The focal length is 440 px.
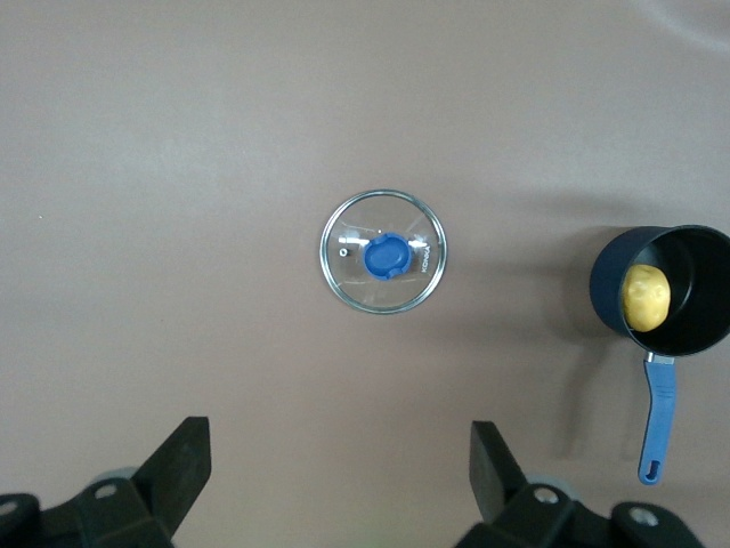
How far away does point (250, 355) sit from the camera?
627 millimetres

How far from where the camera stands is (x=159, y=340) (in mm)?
618

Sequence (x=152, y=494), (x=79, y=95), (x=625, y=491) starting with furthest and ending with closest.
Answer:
(x=625, y=491), (x=79, y=95), (x=152, y=494)

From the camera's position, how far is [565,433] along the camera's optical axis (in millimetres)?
667

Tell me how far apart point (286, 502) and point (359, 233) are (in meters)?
0.420

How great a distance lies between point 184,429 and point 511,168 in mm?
567

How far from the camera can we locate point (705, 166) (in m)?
0.615

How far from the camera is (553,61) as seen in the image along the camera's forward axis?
1.919ft

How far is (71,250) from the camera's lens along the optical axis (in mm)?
595

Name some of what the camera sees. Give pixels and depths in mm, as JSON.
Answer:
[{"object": "lid", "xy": [383, 250], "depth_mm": 568}]

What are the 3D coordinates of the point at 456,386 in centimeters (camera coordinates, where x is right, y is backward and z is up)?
(12.9, -64.8, -15.8)

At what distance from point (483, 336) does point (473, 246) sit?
0.131 m

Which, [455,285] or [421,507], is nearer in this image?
[455,285]

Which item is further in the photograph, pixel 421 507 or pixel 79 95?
pixel 421 507

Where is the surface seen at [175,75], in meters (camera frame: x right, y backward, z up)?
(-0.250, -0.567, 0.262)

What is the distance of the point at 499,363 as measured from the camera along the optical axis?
645mm

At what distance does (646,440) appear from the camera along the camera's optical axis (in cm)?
57.4

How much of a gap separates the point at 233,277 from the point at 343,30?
0.358 meters
